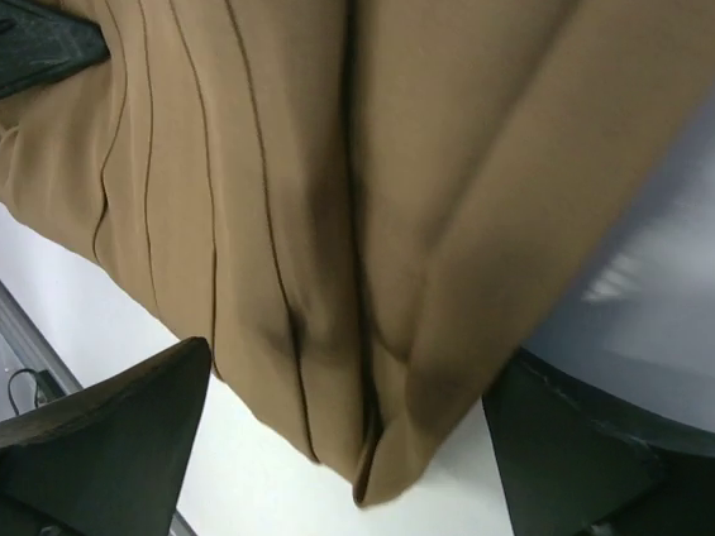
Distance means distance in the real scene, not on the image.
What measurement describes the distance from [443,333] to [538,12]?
0.232ft

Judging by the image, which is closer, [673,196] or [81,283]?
[673,196]

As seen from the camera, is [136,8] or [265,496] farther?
[265,496]

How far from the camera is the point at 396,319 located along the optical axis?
0.135 m

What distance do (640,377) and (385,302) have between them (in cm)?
6.5

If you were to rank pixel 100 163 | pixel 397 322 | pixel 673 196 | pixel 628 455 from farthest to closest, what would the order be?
pixel 100 163, pixel 397 322, pixel 673 196, pixel 628 455

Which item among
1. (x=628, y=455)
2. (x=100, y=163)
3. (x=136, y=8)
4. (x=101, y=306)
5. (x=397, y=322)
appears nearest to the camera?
(x=628, y=455)

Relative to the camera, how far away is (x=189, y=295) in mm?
205

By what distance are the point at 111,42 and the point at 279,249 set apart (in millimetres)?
128

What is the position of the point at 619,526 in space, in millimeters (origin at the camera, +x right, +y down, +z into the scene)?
(37, 36, 69)

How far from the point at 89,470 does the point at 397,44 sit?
4.16 inches

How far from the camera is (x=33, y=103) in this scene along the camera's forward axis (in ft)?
0.831

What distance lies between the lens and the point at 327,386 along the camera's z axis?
153 millimetres

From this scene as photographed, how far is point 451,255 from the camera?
0.380 ft

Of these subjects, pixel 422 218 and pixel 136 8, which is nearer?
pixel 422 218

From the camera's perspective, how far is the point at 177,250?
20.3cm

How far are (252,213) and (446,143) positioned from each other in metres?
0.064

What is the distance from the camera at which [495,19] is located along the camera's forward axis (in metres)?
0.098

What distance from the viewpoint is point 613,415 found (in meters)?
0.084

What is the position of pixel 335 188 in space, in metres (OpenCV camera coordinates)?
(-0.006, -0.021, 0.134)

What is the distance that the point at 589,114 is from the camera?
9.1cm

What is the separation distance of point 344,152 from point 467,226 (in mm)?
41

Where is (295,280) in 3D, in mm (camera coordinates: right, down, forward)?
(-18, 4, 147)
